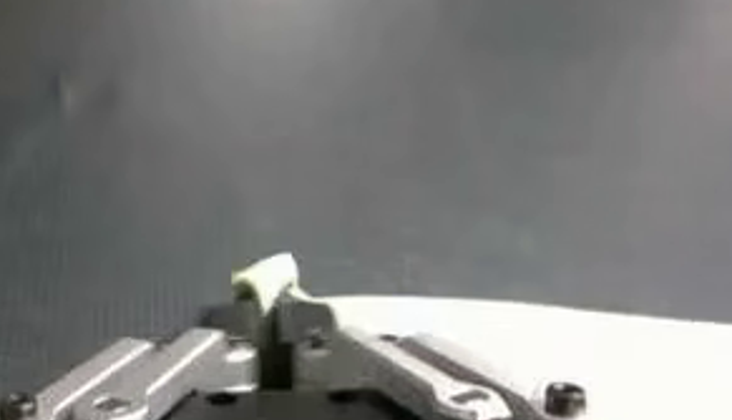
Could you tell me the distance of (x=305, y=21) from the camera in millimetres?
352

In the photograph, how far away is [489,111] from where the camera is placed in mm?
354

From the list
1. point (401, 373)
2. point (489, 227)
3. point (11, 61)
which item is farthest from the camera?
point (489, 227)

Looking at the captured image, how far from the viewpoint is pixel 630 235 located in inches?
12.95

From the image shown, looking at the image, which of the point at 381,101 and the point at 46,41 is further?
the point at 381,101

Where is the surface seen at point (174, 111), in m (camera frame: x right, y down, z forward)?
(-0.067, -0.034, 0.284)

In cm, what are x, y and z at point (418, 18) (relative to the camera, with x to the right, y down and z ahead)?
(2.4, -8.9, 38.7)

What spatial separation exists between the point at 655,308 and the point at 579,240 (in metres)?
0.03

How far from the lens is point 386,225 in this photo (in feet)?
0.93

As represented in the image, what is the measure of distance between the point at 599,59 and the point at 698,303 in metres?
0.15

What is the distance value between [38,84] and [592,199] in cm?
21.1

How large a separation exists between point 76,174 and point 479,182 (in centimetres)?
14.8

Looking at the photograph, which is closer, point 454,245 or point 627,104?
point 454,245

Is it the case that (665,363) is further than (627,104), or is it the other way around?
(627,104)

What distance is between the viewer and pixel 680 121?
40.1cm

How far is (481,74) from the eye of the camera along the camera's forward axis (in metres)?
0.37

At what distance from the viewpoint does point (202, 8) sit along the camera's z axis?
33.1 cm

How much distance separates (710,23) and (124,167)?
1.195 feet

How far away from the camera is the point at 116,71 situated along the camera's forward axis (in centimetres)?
28.6

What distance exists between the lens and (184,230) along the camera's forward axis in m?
0.25

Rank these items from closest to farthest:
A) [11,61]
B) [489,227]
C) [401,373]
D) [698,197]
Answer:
[401,373] → [11,61] → [489,227] → [698,197]

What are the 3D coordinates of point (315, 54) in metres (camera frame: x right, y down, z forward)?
(-0.021, -0.064, 0.337)

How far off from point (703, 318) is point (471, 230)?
8.5 cm
